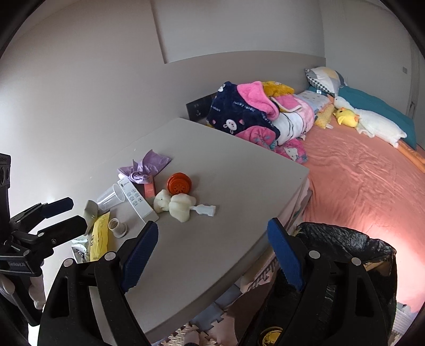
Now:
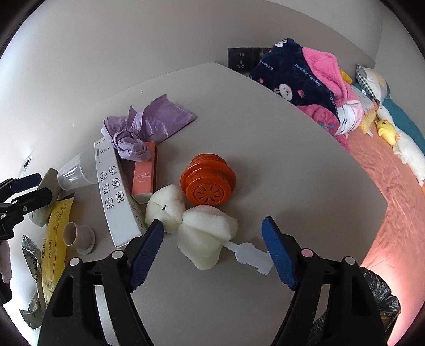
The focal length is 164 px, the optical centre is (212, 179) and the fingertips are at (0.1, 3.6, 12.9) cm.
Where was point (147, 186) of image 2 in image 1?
[153, 193]
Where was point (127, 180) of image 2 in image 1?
[142, 192]
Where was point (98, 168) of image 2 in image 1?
[124, 192]
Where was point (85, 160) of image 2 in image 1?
[116, 189]
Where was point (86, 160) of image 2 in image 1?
[116, 189]
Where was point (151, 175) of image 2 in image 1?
[153, 189]
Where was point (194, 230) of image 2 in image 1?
[175, 203]
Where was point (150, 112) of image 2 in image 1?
[146, 161]
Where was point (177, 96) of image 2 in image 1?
[159, 148]
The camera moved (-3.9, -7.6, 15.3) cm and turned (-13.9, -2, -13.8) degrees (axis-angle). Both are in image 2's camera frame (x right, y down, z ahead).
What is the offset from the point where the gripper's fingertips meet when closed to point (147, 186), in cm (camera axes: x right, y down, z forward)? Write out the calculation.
Same point in image 1: (153, 193)
Lens distortion: small
With the camera's turn undone = (153, 193) rotated by (13.9, 2, 13.8) degrees = (161, 139)
Disparity in y = 139 - 186 = -47 px
Pixels from centre = 139 - 179 = -40 px
Depth = (focal length * move down - pixels from centre * move ahead) / disparity = (164 * (-7.6) - (-40) * 15.3) / (-47) = (-1246.4 - (-612)) / (-47) = -634.4 / (-47) = 13.5 cm
Right of the camera ~ -5.7 cm
Down from the camera ~ 0.6 cm
Offset = (right, down, depth) - fingertips = (-5.7, 0.6, 13.5) - (0.1, 3.6, 12.9) = (-5.8, -3.0, 0.6) cm
Would closing now pinch that exact spot? no
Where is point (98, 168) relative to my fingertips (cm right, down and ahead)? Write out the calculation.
Same point in image 1: (124, 192)
Lens distortion: large, but it has little effect on this depth
With the camera's turn undone = (124, 192) rotated by (13.9, 2, 13.8) degrees = (133, 131)
Disparity in y = 131 - 168 = -37 px
Pixels from centre = 131 - 179 = -48 px
Depth = (focal length * move down - pixels from centre * move ahead) / disparity = (164 * (-7.6) - (-48) * 15.3) / (-37) = (-1246.4 - (-734.4)) / (-37) = -512 / (-37) = 13.8 cm
Right of the camera ~ -11.8 cm
Down from the camera ~ -1.1 cm
Offset = (right, down, depth) - fingertips = (-11.8, -1.1, 13.8) - (0.1, 3.6, 12.9) = (-11.9, -4.7, 0.9) cm
Would closing now pinch that exact spot? no
